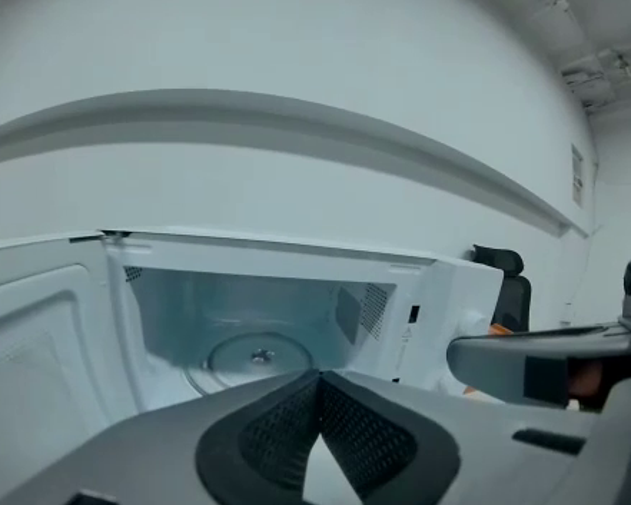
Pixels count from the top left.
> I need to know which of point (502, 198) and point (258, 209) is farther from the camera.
point (502, 198)
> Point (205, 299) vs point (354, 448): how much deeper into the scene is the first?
14.4 inches
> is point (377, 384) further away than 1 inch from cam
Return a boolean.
true
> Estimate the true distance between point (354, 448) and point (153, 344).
12.3 inches
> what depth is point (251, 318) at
18.2 inches
